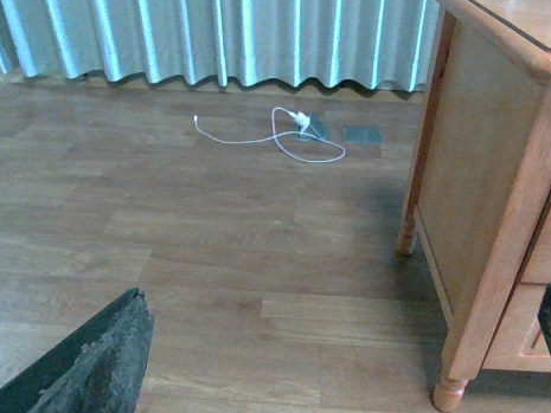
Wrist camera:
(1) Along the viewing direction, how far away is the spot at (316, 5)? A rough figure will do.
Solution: 158 cm
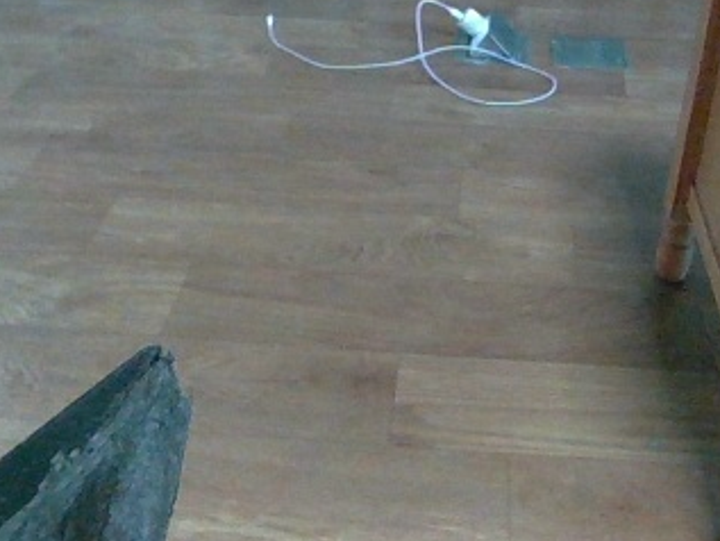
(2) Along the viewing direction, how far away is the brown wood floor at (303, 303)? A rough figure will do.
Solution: 95 cm
